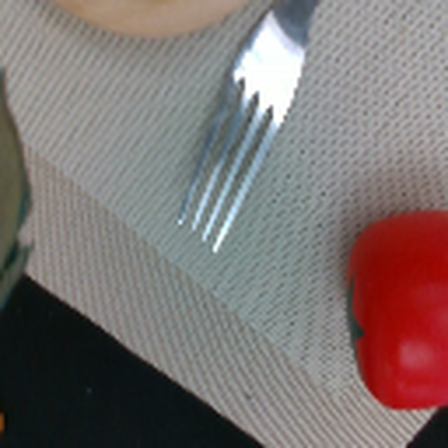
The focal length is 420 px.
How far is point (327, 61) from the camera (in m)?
0.15
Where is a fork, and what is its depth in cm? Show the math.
Position in the image: (264, 78)
Opposite edges: (220, 107), (275, 129)
Apparent size = √((275 − 220)² + (129 − 107)²) = 59 px
Actual size ≈ 2.1 cm
Depth = focal length × actual size / apparent size = 420 × 2.1 / 59 = 14.9 cm
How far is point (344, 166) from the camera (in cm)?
16.1
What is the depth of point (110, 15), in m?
0.12
